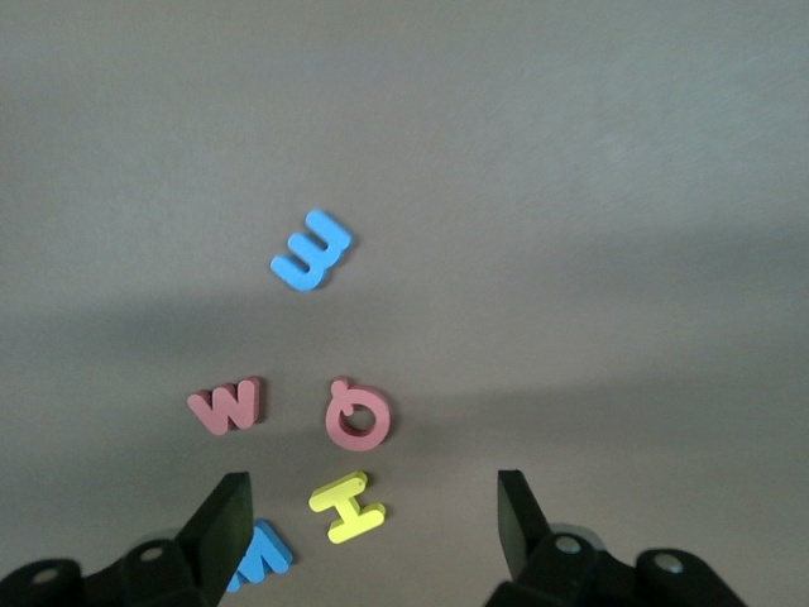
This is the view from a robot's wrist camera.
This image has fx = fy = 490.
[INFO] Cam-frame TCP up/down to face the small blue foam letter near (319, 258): up
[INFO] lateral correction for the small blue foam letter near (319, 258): left
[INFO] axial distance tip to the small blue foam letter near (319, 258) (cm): 7.7
